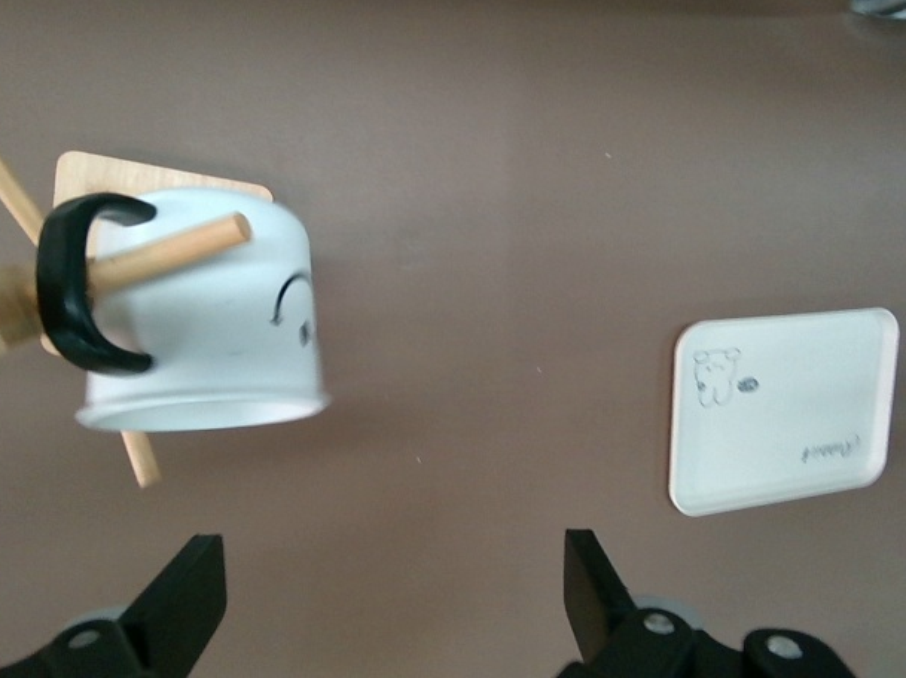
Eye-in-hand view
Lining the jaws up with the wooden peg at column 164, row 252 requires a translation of 7.2 cm to the left and 8.4 cm up.
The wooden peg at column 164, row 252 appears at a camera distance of 17.4 cm.
